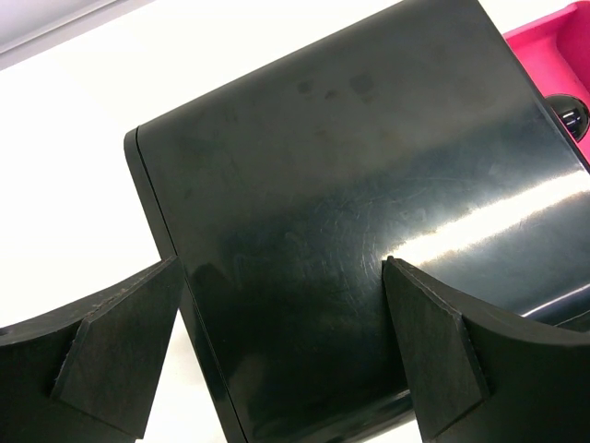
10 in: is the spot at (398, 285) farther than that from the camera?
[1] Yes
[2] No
[2]
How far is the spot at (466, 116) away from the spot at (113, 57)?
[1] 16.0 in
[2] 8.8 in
[1]
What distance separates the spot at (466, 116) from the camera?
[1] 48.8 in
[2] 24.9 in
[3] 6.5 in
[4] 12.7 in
[3]
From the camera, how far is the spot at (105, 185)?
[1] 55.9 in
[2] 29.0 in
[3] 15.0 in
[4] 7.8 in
[3]
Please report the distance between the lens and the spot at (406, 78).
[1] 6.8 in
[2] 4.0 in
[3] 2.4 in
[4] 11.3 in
[1]
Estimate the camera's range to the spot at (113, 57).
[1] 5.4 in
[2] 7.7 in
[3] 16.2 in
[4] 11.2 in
[3]
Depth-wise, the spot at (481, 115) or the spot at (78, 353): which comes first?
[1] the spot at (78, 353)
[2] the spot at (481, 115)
[1]
